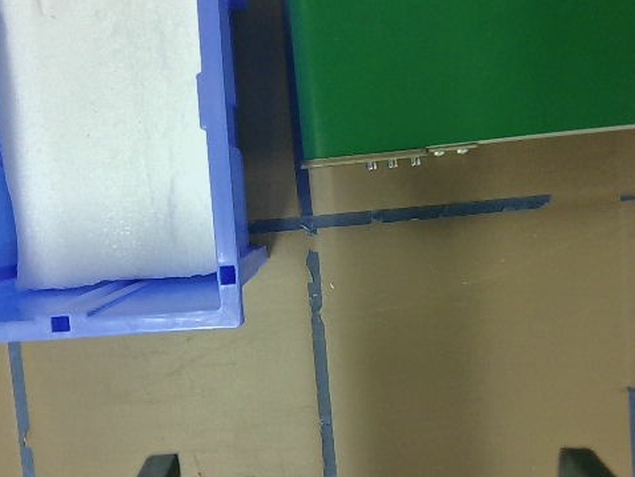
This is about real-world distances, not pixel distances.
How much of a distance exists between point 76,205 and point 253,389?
19.2 centimetres

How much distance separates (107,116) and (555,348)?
376mm

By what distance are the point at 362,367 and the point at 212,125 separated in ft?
0.774

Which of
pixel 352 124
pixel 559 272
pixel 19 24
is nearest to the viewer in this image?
pixel 352 124

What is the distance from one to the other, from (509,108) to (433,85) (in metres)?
0.050

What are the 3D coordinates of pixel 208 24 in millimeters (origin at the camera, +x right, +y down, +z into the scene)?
(-59, -115, 333)

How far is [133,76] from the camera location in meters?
0.436

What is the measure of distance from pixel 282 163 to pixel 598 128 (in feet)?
0.721

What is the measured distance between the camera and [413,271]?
474 millimetres

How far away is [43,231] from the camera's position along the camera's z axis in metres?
0.441

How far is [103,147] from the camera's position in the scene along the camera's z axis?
43.8 centimetres

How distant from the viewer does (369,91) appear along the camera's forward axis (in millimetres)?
397

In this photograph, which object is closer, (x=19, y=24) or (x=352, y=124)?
(x=352, y=124)

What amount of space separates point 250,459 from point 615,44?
39.4 cm

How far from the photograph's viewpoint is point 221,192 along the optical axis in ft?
1.108

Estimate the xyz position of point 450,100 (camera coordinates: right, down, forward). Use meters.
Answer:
(0.085, -0.088, 0.396)

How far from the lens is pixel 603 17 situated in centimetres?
39.1

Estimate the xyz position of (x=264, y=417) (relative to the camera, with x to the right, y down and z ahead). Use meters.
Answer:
(-0.042, 0.141, 0.484)

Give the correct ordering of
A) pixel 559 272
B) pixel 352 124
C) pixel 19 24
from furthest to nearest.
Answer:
1. pixel 559 272
2. pixel 19 24
3. pixel 352 124

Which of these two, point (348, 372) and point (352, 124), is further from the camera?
point (348, 372)

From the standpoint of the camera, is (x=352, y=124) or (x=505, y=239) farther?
(x=505, y=239)

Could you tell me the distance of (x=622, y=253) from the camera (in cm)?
47.0

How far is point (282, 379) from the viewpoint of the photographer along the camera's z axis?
1.581 feet
